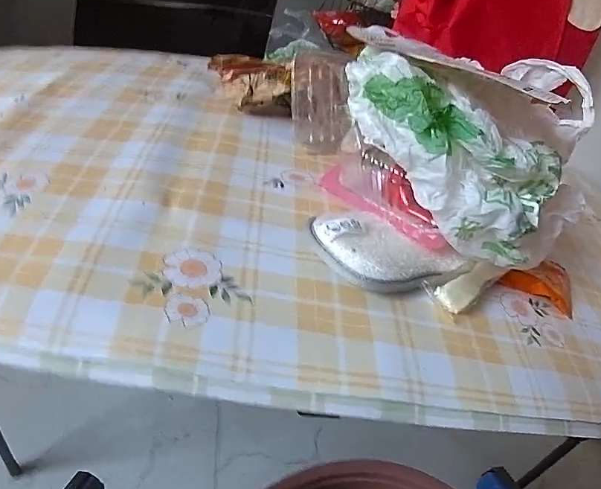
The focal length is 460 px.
**Looking at this photo, what's the depth of the brown round bin located at (350, 470)?
[A] 0.32 m [B] 0.47 m**
A

**camera to the checked tablecloth located at (30, 218) longer than camera to the brown snack wrapper located at (254, 81)?
[A] Yes [B] No**
B

**What's the camera depth reading for the silver pouch located at (380, 252)?
[A] 0.48 m [B] 0.32 m**
B

**So how far away from us is the surface at (100, 422) in this picture?
[A] 0.44 m [B] 1.02 m [C] 0.67 m**
C

